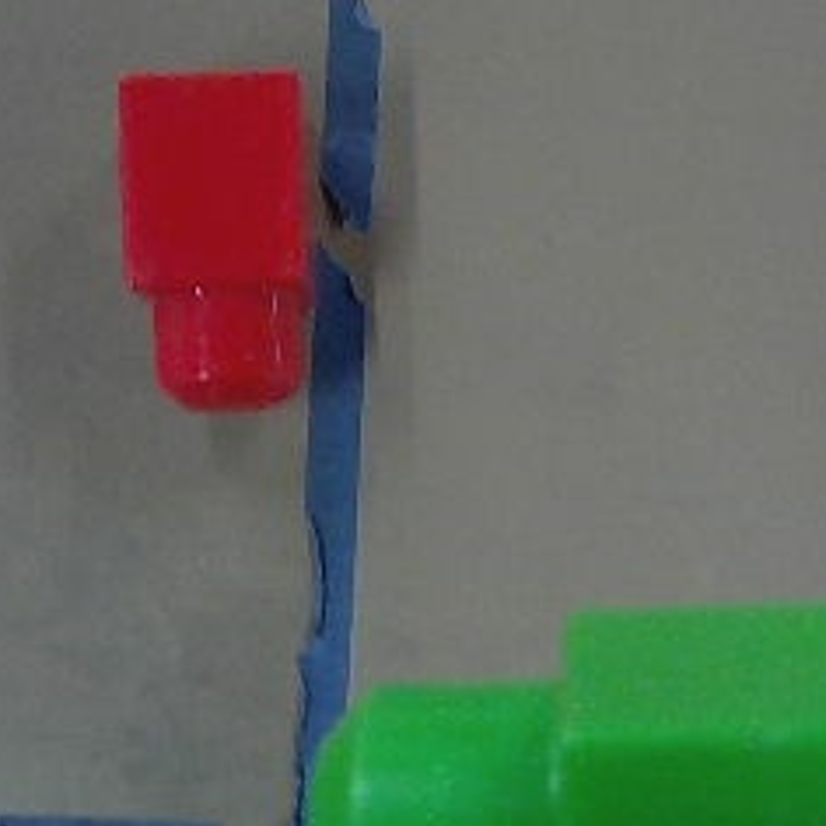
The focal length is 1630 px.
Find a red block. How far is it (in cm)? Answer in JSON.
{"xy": [215, 201], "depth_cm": 28.2}
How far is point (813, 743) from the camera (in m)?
0.117
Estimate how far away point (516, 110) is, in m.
0.320
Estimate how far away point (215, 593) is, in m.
0.311
